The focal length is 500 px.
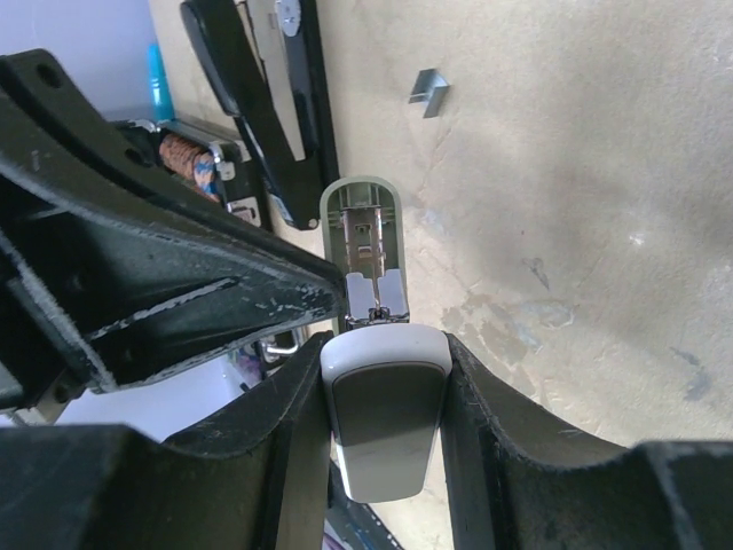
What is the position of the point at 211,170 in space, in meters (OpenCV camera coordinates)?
(-0.130, -0.088, 0.427)

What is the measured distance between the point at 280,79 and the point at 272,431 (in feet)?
0.874

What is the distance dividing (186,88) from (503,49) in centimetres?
45.5

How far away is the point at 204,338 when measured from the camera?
17.4cm

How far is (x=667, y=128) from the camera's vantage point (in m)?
0.148

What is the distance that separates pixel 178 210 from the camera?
6.26 inches

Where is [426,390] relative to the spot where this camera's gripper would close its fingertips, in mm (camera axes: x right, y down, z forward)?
(9, -1, -29)

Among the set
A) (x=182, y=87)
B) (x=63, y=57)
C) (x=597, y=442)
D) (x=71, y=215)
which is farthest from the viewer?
(x=63, y=57)

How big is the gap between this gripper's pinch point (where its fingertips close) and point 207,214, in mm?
74

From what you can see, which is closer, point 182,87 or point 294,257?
point 294,257

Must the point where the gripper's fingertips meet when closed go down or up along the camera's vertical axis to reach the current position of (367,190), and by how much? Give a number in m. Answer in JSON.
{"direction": "up", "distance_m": 0.058}

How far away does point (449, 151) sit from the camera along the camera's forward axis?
0.233 meters

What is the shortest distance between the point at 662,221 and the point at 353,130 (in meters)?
0.188

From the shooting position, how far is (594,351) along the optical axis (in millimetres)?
198

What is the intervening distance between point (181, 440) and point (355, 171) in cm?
25.5

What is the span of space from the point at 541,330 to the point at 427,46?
138 mm

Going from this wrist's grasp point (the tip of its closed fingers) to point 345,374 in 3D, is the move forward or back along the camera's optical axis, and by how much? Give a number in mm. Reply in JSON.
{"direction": "back", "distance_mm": 38}

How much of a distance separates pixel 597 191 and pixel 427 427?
106mm

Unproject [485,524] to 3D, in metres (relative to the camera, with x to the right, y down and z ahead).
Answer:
(0.018, 0.038, 0.073)

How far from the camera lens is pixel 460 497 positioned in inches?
4.04

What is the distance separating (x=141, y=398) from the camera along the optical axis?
837mm

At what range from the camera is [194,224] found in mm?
156

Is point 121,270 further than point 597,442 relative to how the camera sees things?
Yes

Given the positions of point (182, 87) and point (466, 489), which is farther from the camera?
point (182, 87)

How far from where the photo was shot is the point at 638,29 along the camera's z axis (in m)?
0.146

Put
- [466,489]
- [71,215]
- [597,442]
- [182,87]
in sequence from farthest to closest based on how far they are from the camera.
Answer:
1. [182,87]
2. [71,215]
3. [466,489]
4. [597,442]

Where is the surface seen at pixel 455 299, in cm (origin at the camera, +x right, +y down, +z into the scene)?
(4.8, 1.3, 26.7)
